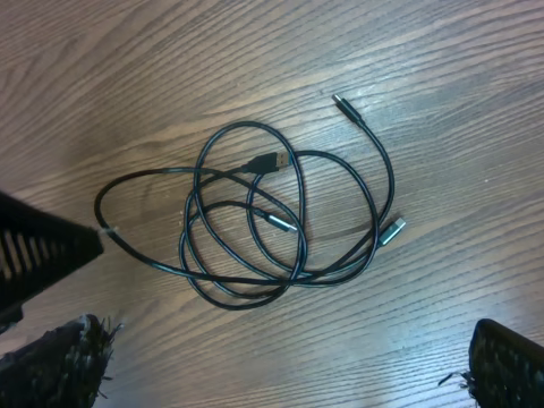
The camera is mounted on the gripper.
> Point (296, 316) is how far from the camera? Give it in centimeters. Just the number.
36.4
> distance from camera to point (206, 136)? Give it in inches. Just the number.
14.3
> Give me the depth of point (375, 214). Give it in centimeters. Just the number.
32.8
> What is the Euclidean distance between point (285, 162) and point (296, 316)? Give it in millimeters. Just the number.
152
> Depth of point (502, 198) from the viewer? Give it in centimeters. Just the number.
30.4
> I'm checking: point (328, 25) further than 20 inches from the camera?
No
